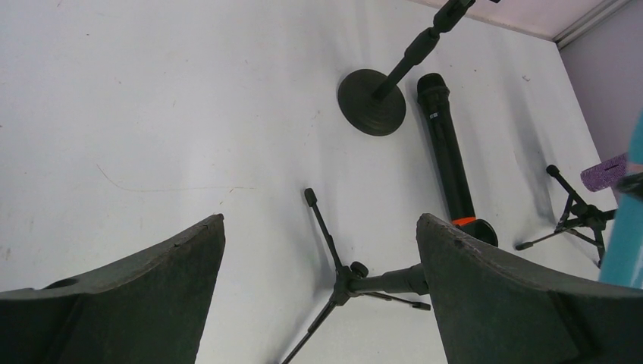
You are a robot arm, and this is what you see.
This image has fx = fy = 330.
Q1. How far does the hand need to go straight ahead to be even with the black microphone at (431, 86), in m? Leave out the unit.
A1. 0.355

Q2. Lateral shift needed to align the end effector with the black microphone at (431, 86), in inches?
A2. 6.7 right

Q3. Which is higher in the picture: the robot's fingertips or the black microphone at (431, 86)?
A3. the black microphone at (431, 86)

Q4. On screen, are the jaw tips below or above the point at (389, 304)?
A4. above

